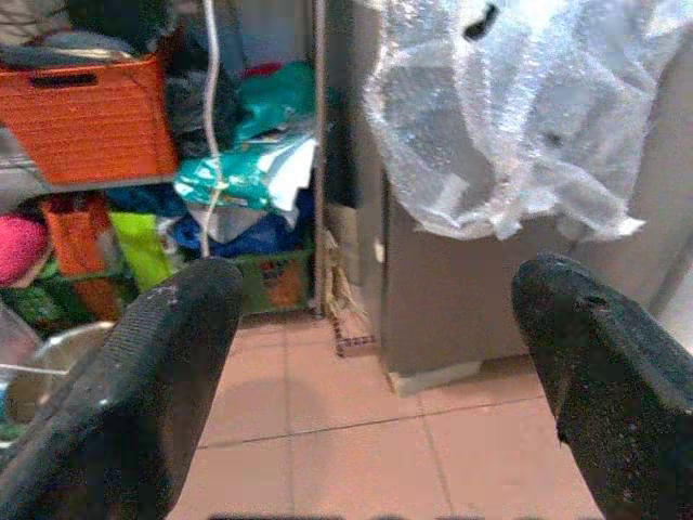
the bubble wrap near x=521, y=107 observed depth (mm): 491
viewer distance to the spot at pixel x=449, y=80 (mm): 510
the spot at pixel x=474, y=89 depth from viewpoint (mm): 484
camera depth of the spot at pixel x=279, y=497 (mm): 811
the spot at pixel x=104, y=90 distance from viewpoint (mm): 706
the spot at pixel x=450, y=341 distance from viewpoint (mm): 874
